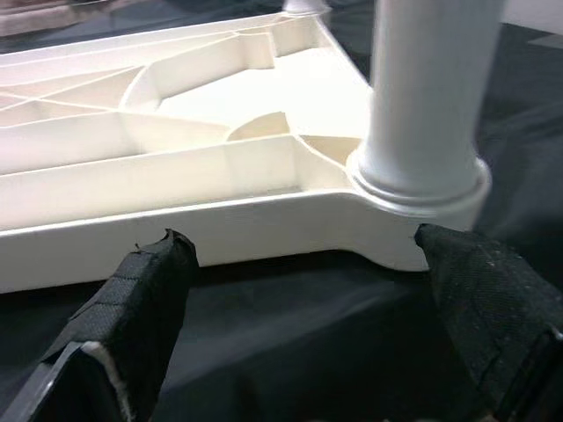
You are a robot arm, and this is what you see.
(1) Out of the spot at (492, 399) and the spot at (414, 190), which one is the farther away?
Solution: the spot at (414, 190)
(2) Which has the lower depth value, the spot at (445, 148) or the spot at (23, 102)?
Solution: the spot at (445, 148)
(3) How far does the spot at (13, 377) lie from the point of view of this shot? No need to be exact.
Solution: 6 inches
